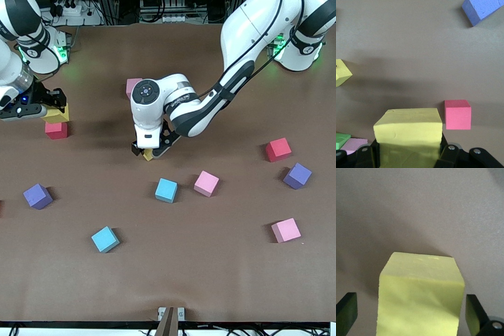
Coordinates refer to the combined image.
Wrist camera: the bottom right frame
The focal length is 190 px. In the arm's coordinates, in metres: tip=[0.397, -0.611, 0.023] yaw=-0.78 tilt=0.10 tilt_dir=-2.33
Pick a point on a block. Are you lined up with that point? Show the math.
Block: at (419, 303)
Going straight down, the gripper lands at: (411, 303)
Offset right in the image: about 0.008 m
Offset up in the image: about 0.018 m
Image right, in the arm's axes = (cos(yaw), sin(yaw)) = (cos(-0.78), sin(-0.78)) = (0.711, -0.703)
Image up, in the arm's axes = (-sin(yaw), cos(yaw)) = (0.703, 0.711)
Move = offset right * image right + offset up * image up = 0.008 * (0.711, -0.703) + 0.018 * (0.703, 0.711) = (0.018, 0.007) m
New position = tip + move = (0.397, -0.611) + (0.018, 0.007) = (0.415, -0.604) m
Distance to move = sqrt(0.018^2 + 0.007^2) = 0.019 m
Lined up (within 0.02 m)? 0.019 < 0.02, so yes
